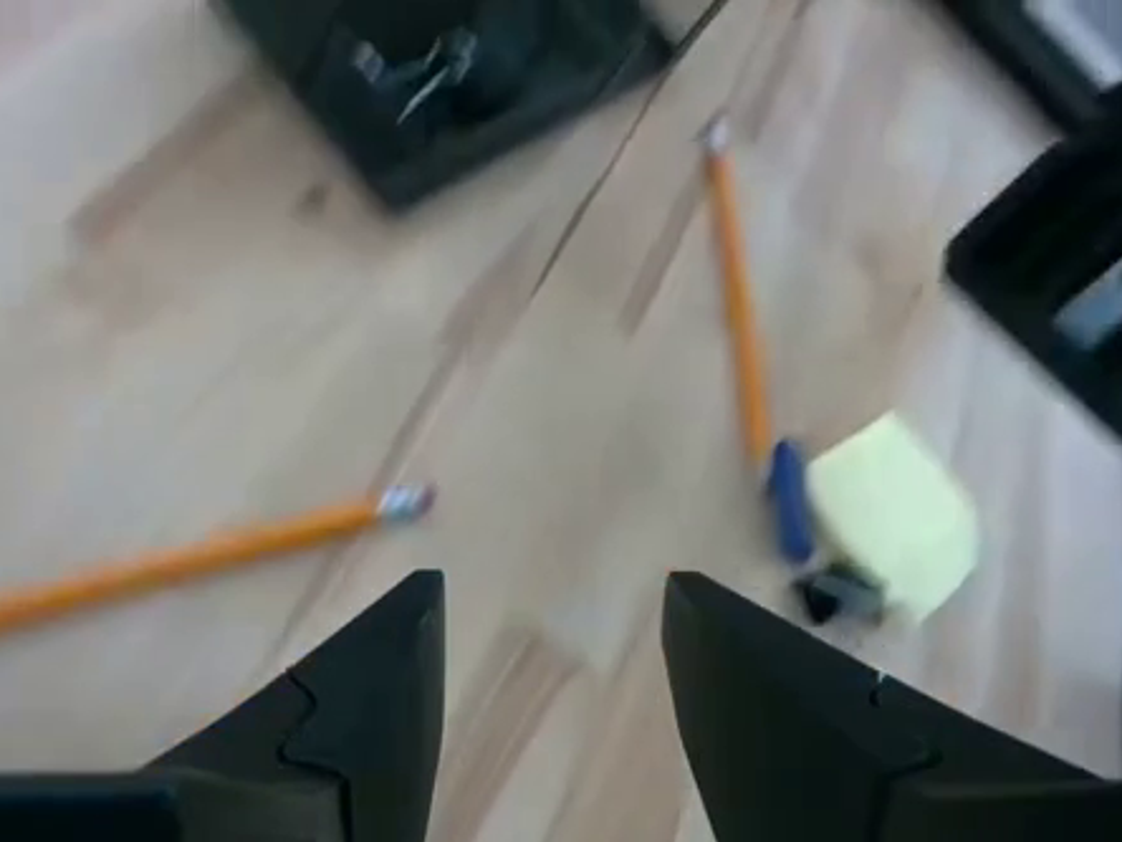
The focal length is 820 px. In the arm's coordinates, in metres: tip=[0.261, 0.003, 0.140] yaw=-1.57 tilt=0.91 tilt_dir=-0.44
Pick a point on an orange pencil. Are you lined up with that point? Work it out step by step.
Orange pencil: pixel (49, 600)
Going straight down, the gripper lands at: (275, 734)
Error right in the picture ~ -0.061 m
Error up in the picture ~ 0.028 m
Picture right, in the arm's axes = (cos(yaw), sin(yaw)) = (cos(-1.57), sin(-1.57)) = (0.001, -1.000)
Picture up, in the arm's axes = (-sin(yaw), cos(yaw)) = (1.000, 0.001)
Move = error right * picture right + error up * picture up = -0.061 * (0.001, -1.000) + 0.028 * (1.000, 0.001) = (0.028, 0.061) m
Goal = tip + move = (0.261, 0.003) + (0.028, 0.061) = (0.289, 0.064) m
Length of the move = sqrt(0.028**2 + 0.061**2) = 0.067 m
Lined up (within 0.02 m)? 0.067 >= 0.02, so no
